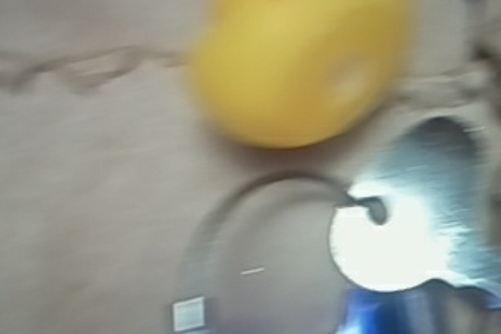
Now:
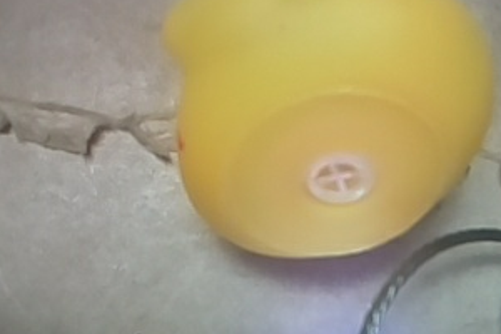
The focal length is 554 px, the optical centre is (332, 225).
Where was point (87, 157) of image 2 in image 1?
[26, 92]
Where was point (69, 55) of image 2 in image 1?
[2, 10]
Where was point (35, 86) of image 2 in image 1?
out of view
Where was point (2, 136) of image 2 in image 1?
out of view
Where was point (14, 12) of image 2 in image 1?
out of view
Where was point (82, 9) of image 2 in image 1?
out of view
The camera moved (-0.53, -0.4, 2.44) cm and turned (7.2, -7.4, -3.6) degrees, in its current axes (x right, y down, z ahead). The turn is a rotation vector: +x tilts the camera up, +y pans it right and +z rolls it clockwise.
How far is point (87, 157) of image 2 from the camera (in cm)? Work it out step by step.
Match in image 1: (26, 92)
Lens distortion: too large to triangulate
Estimated depth ~ 6.5 cm
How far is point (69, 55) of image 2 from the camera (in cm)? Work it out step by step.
Match in image 1: (2, 10)
Lens distortion: too large to triangulate
Estimated depth ~ 6.7 cm
